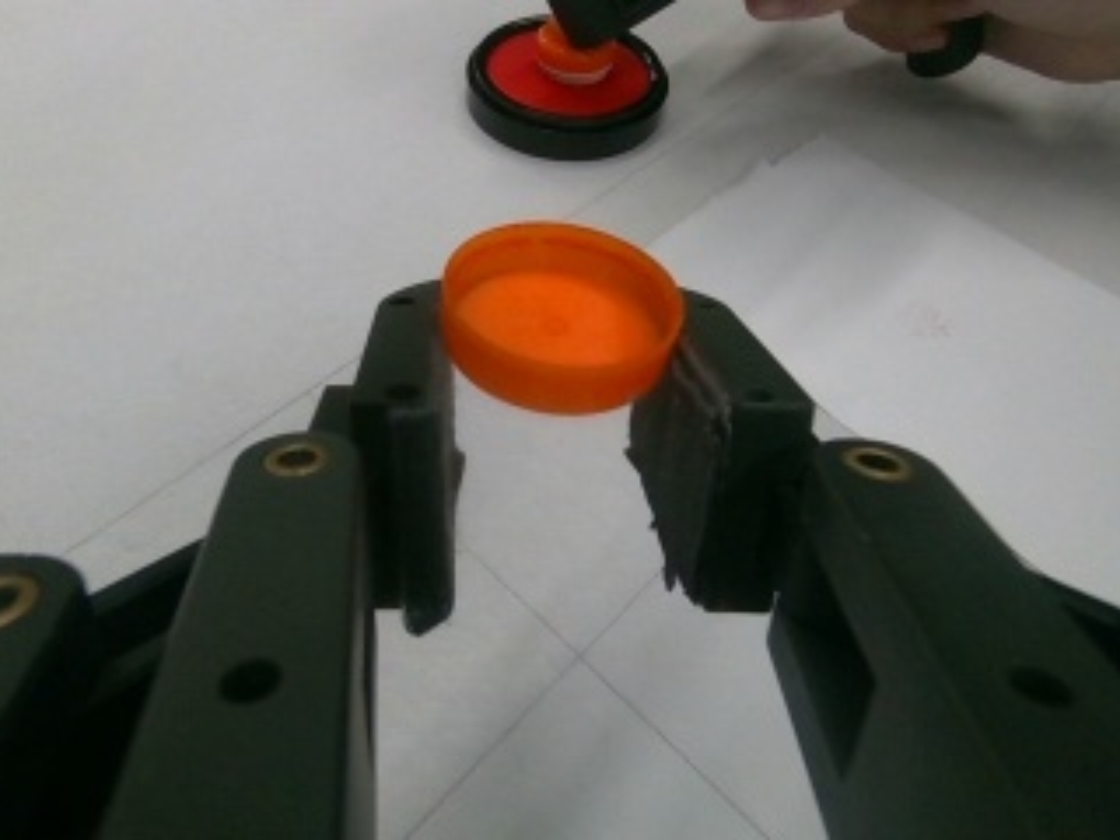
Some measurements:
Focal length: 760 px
Estimate the orange cap at pixel column 561, row 306's real width, not how big it looks in the image.
(A) 0.017 m
(B) 0.065 m
(C) 0.033 m
(D) 0.009 m
(C)

How far away does the small white paper slip at pixel column 953, row 344 sit from the point where this was shot?
(A) 0.131 m
(B) 0.212 m
(B)

closest to cam between the orange cap at pixel column 561, row 306 and the red disc at pixel column 572, row 99?
(A) the red disc
(B) the orange cap
(B)

